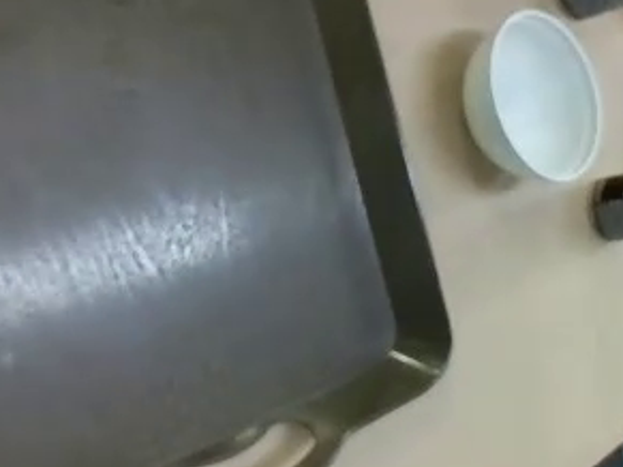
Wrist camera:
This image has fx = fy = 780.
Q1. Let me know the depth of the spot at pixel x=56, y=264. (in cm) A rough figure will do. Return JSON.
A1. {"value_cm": 33}

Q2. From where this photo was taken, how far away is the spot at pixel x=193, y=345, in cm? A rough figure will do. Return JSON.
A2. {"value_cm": 36}

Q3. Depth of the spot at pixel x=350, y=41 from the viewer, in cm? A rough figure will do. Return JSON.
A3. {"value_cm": 42}

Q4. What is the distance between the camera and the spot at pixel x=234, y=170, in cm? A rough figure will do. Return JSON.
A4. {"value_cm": 39}

